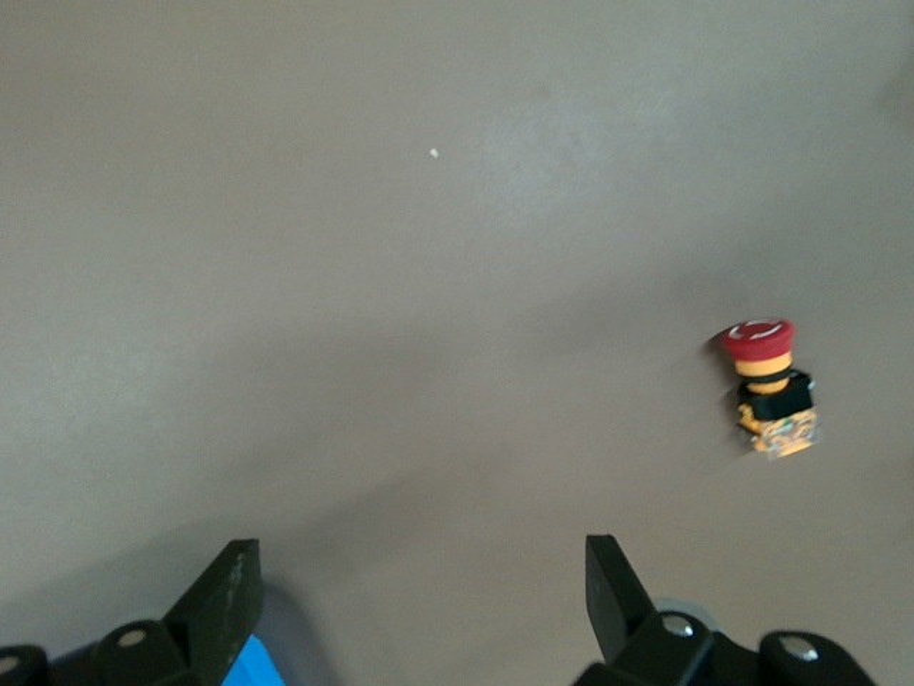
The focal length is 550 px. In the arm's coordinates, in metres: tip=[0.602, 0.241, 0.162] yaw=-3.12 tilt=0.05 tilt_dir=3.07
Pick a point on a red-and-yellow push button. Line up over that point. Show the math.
Red-and-yellow push button: pixel (770, 388)
Spot straight below the gripper: (424, 411)
Offset right in the image ≈ 0.200 m
Offset up in the image ≈ 0.013 m
Image right, in the arm's axes = (cos(yaw), sin(yaw)) = (cos(-3.12), sin(-3.12)) = (-1.000, -0.022)
Image up, in the arm's axes = (-sin(yaw), cos(yaw)) = (0.022, -1.000)
Move = offset right × image right + offset up × image up = 0.200 × (-1.000, -0.022) + 0.013 × (0.022, -1.000) = (-0.200, -0.017) m
Goal = tip + move = (0.602, 0.241) + (-0.200, -0.017) = (0.402, 0.224) m
Distance to move = √((-0.200)² + (-0.017)²) = 0.201 m
Lined up before moving (within 0.02 m)? 0.201 ≥ 0.02, so no
